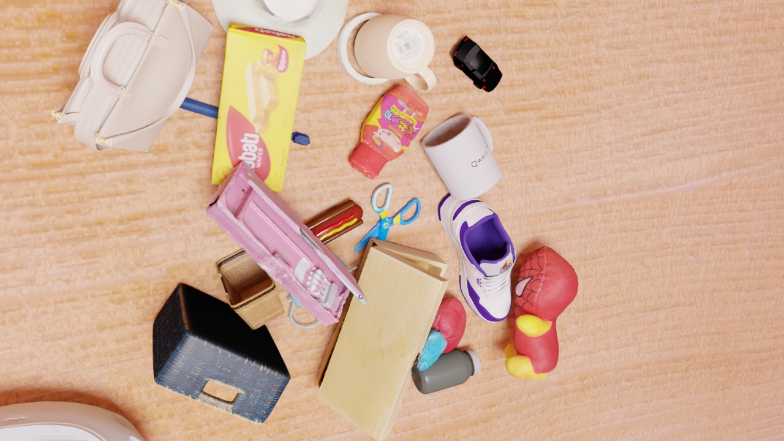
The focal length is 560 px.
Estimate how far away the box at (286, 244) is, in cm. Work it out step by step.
Opposite edges: (230, 169), (366, 302)
Actual size ≈ 24.3 cm
Size in pixels = √((366 − 230)² + (302 − 169)²) = 190 px
Depth = focal length × actual size ÷ size in pixels = 560 × 24.3 ÷ 190 = 71.6 cm
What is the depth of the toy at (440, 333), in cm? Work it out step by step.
Opposite edges: (454, 297), (423, 370)
Actual size ≈ 12.7 cm
Size in pixels = √((454 − 423)² + (370 − 297)²) = 79 px
Depth = focal length × actual size ÷ size in pixels = 560 × 12.7 ÷ 79 = 90.0 cm
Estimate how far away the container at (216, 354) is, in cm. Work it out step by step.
Opposite edges: (153, 322), (285, 388)
Actual size ≈ 18.9 cm
Size in pixels = √((285 − 153)² + (388 − 322)²) = 148 px
Depth = focal length × actual size ÷ size in pixels = 560 × 18.9 ÷ 148 = 71.5 cm
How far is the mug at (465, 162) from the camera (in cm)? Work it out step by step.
Opposite edges: (445, 120), (486, 192)
Actual size ≈ 12.3 cm
Size in pixels = √((486 − 445)² + (192 − 120)²) = 83 px
Depth = focal length × actual size ÷ size in pixels = 560 × 12.3 ÷ 83 = 83.0 cm
